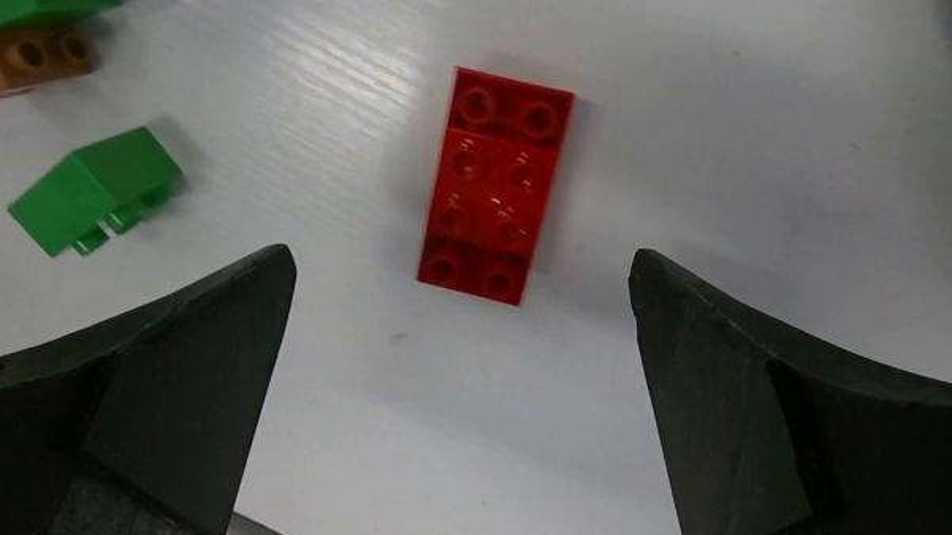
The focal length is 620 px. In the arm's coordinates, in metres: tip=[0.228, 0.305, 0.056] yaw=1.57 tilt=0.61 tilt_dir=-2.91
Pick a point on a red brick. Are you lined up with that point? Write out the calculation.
Red brick: pixel (495, 182)
Going straight down, the gripper lands at: (478, 227)
Offset right in the image: about 0.005 m
Offset up in the image: about 0.013 m
Image right, in the arm's axes = (cos(yaw), sin(yaw)) = (cos(1.57), sin(1.57)) = (0.001, 1.000)
Image up, in the arm's axes = (-sin(yaw), cos(yaw)) = (-1.000, 0.001)
Move = offset right * image right + offset up * image up = 0.005 * (0.001, 1.000) + 0.013 * (-1.000, 0.001) = (-0.013, 0.005) m
Target = tip + move = (0.228, 0.305) + (-0.013, 0.005) = (0.215, 0.310) m
Length of the move = sqrt((-0.013)^2 + 0.005^2) = 0.014 m
Lined up (within 0.02 m)? 0.014 < 0.02, so yes
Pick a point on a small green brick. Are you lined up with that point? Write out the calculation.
Small green brick: pixel (92, 190)
Going straight down, the gripper lands at: (478, 227)
Offset right in the image: about -0.105 m
Offset up in the image: about 0.011 m
Image right, in the arm's axes = (cos(yaw), sin(yaw)) = (cos(1.57), sin(1.57)) = (0.001, 1.000)
Image up, in the arm's axes = (-sin(yaw), cos(yaw)) = (-1.000, 0.001)
Move = offset right * image right + offset up * image up = -0.105 * (0.001, 1.000) + 0.011 * (-1.000, 0.001) = (-0.011, -0.105) m
Target = tip + move = (0.228, 0.305) + (-0.011, -0.105) = (0.217, 0.200) m
Length of the move = sqrt((-0.011)^2 + (-0.105)^2) = 0.106 m
Lined up (within 0.02 m)? 0.106 >= 0.02, so no
